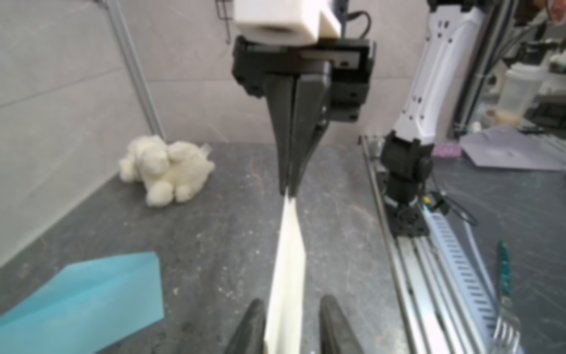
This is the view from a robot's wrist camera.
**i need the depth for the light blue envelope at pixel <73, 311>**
37.6 cm.

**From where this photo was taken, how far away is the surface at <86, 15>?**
63.8 cm.

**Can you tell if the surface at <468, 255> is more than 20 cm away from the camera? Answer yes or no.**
Yes.

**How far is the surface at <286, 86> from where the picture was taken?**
15.7 cm.

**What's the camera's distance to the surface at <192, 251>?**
45.3 cm.

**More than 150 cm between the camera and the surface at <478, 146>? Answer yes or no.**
No.

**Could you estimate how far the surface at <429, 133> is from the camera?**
39.8 cm.

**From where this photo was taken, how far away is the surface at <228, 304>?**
36.4 cm.

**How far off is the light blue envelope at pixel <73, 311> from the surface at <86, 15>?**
66.9 cm.

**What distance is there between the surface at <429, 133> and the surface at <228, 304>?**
42.2 cm.

